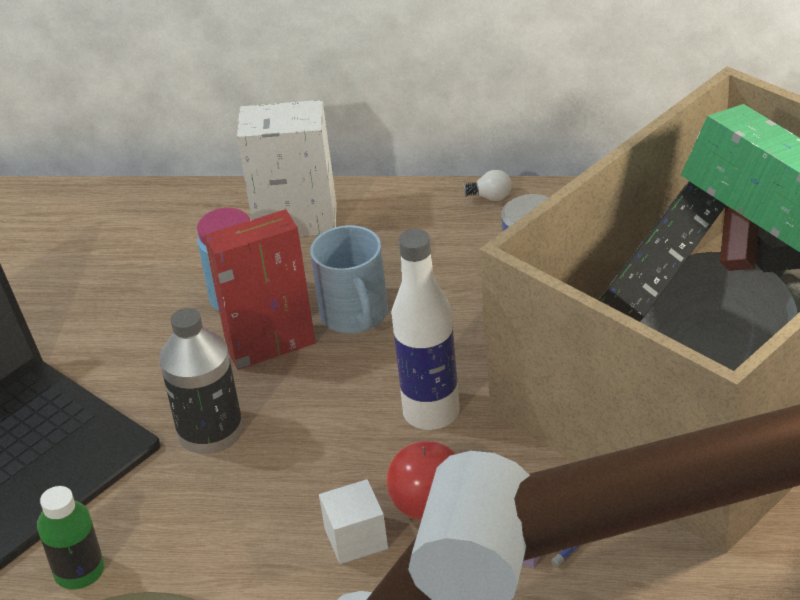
Is the bottle at x=424, y=339 further back in the scene than the box at x=288, y=163? Answer yes or no.
Answer:
no
Is the point at x=29, y=229 further back in the scene than the point at x=474, y=387? Answer yes or no.
Answer:
yes
Is the point at x=47, y=542 further back in the scene than the mug at x=353, y=287? Answer yes or no.
Answer:
no
Is the point at x=493, y=411 further back in the scene than the point at x=380, y=189? Answer yes or no.
Answer:
no
Is the point at x=555, y=131 further back in the scene than the point at x=498, y=238? Answer yes or no.
Answer:
yes
For the log: distance between the bottle at x=424, y=339 and the box at x=288, y=163?
Answer:
0.37 metres
